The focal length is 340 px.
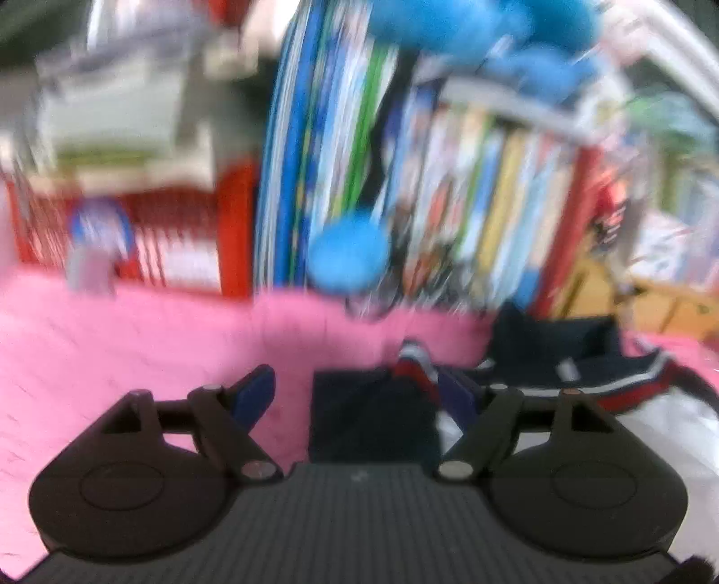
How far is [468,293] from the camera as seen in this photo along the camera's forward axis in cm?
35.7

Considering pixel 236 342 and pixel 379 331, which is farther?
pixel 379 331

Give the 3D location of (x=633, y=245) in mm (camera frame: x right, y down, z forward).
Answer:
(367, -62, 334)

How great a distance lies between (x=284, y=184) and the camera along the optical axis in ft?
0.943

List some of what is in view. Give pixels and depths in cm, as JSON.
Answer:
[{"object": "red crate", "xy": [171, 234], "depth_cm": 28.5}, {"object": "pink cloth", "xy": [135, 351], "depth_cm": 23.3}]

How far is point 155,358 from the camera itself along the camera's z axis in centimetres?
23.1

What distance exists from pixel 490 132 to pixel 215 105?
27.0 centimetres

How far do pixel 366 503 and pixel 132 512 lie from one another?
0.043 m

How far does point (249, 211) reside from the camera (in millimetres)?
280

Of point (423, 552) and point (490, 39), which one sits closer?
point (423, 552)

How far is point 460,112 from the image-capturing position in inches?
11.39

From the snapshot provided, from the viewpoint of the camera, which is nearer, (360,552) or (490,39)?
(360,552)

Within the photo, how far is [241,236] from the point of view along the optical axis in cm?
28.8

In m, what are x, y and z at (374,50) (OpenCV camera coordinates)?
(0.015, -0.215, 0.242)

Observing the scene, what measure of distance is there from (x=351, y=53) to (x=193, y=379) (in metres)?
0.293

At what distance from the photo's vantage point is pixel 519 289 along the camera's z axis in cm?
39.3

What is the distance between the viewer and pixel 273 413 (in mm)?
214

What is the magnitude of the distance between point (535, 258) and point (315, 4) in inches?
14.37
